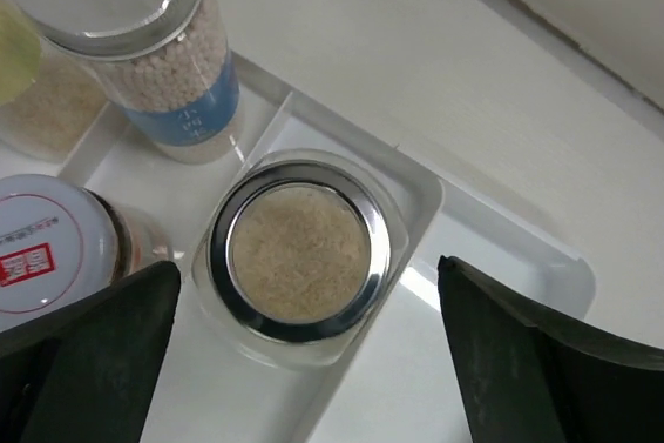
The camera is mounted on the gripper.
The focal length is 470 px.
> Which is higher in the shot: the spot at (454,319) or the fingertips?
The fingertips
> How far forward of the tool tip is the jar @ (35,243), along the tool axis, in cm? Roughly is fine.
2 cm
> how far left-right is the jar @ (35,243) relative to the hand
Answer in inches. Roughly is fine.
4 in to the left
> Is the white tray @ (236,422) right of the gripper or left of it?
Left
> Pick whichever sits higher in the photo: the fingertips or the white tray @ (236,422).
The fingertips
